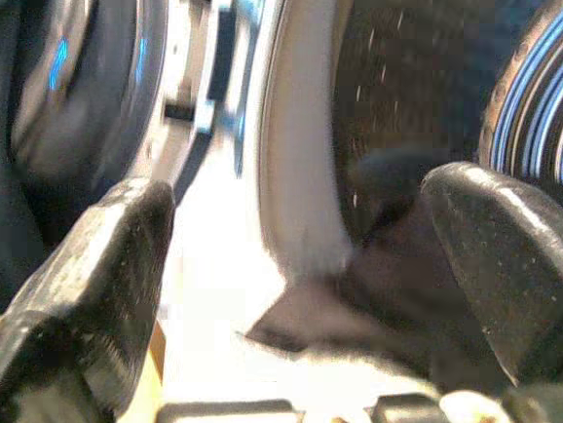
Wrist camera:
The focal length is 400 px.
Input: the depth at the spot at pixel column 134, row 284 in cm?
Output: 6.8
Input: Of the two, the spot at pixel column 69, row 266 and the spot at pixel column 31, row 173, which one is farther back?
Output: spot at pixel column 31, row 173
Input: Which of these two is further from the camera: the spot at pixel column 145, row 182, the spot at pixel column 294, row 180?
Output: spot at pixel column 294, row 180
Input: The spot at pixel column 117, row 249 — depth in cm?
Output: 6.3
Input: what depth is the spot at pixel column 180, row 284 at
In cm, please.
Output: 30.1
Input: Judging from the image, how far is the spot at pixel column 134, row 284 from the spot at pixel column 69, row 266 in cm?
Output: 1.2
